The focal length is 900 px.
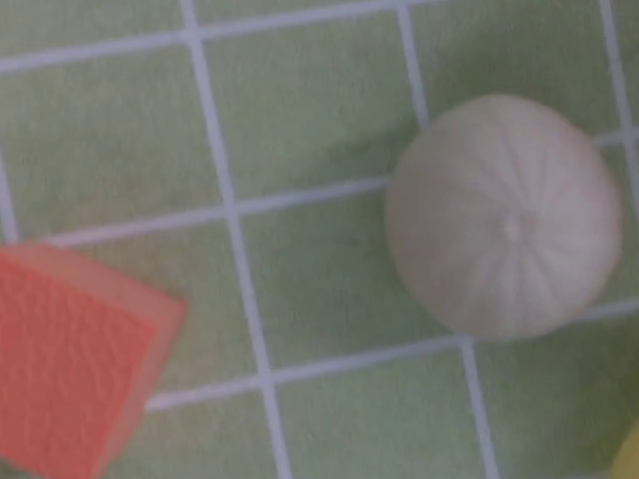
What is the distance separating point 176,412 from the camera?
211 millimetres

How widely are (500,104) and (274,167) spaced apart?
0.181 feet

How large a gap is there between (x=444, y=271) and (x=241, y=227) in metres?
0.053

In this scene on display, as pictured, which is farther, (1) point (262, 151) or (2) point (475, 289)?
(1) point (262, 151)

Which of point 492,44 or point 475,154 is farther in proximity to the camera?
point 492,44

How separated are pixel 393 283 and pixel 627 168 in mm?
63

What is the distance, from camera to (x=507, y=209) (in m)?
0.176

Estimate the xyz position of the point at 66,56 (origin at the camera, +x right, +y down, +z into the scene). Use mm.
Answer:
(-56, -41, 211)

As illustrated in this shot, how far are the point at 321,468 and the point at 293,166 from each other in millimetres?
71

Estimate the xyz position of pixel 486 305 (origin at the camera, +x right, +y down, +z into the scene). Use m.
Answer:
(0.034, 0.014, 0.182)

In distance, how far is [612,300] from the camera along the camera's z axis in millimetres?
211

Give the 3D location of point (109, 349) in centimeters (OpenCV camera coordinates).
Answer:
(-4.0, 2.1, 17.6)

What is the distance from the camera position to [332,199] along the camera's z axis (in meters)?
0.211

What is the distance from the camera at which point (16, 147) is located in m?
0.211

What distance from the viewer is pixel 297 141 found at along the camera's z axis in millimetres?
211

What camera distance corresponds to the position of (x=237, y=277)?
211 mm

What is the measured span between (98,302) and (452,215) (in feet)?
0.232

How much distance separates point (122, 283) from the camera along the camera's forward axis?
0.198m

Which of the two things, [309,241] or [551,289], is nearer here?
[551,289]

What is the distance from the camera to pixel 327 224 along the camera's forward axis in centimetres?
21.1

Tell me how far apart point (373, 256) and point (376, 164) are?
0.071 ft
